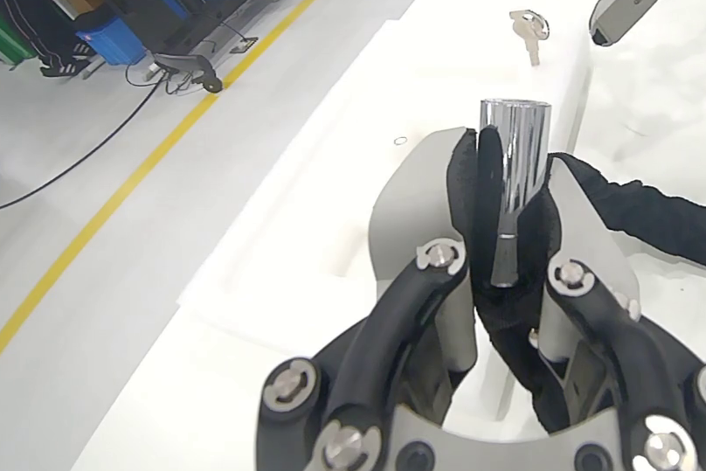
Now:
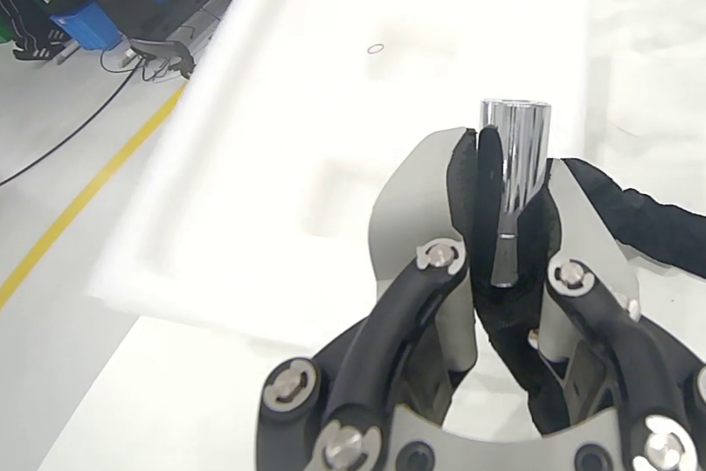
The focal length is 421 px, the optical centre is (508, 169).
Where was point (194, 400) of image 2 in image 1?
[230, 386]
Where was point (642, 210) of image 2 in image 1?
[649, 203]
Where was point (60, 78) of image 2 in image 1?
[85, 92]
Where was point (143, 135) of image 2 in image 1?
[167, 147]
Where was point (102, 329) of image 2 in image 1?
[128, 335]
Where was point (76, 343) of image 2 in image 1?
[102, 348]
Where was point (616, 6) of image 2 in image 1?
hidden
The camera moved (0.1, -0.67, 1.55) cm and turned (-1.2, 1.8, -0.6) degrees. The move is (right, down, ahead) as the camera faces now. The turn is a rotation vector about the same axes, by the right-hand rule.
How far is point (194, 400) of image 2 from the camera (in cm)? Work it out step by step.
Same point in image 1: (230, 386)
Lens distortion: too large to triangulate
Depth ≈ 23.0 cm
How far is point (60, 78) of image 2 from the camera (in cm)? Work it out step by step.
Same point in image 1: (85, 92)
Lens distortion: too large to triangulate
Depth ≈ 207.9 cm
